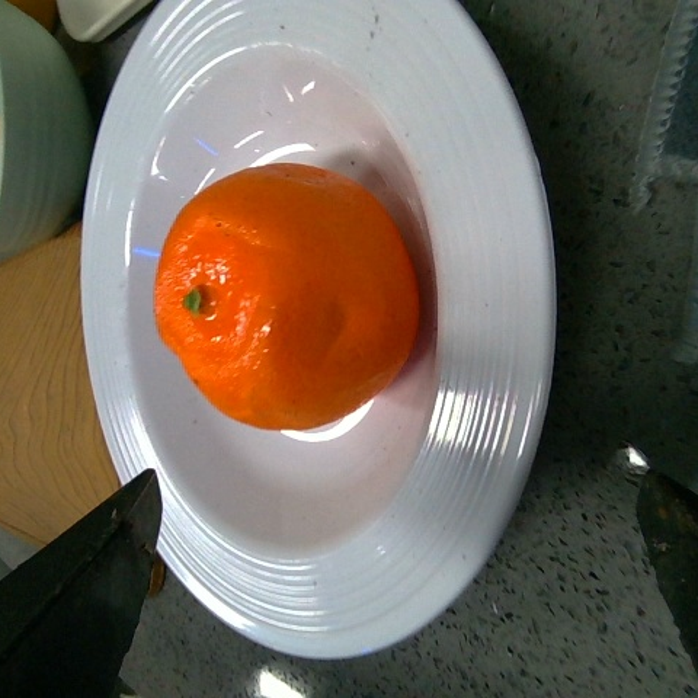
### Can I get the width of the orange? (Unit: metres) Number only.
0.067

